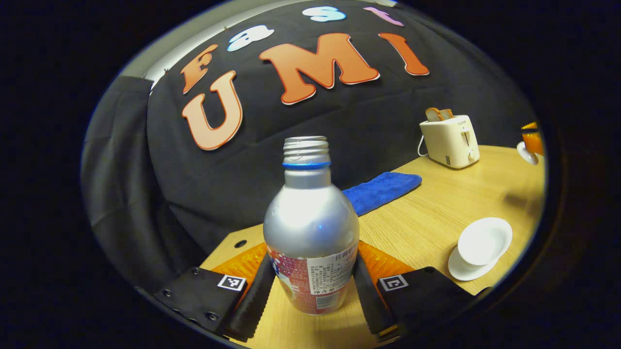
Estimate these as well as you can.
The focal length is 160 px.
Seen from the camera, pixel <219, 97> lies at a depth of 42.8 cm.
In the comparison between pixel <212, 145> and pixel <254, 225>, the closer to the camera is pixel <212, 145>.
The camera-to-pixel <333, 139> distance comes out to 47.1 cm.
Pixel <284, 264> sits 8.5 cm from the camera.
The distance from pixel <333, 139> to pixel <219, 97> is 45.7 cm.
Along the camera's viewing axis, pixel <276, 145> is 47.5 cm out.
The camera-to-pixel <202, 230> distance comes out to 55.3 cm.
